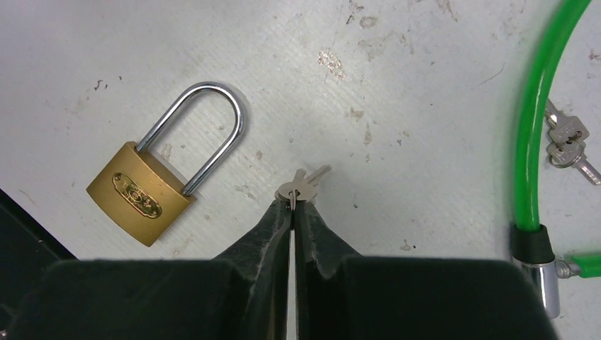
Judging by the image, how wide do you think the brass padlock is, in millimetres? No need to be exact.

46 mm

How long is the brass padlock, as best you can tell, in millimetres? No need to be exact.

114 mm

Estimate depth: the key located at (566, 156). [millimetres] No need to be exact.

188 mm

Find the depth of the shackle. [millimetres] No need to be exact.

194 mm

